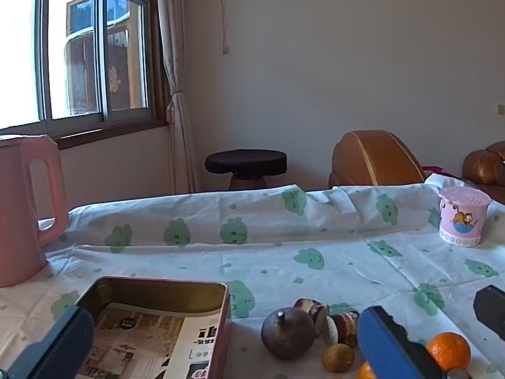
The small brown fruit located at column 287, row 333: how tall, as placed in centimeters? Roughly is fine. Approx. 5 centimeters
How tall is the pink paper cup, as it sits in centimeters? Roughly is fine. Approx. 8 centimeters
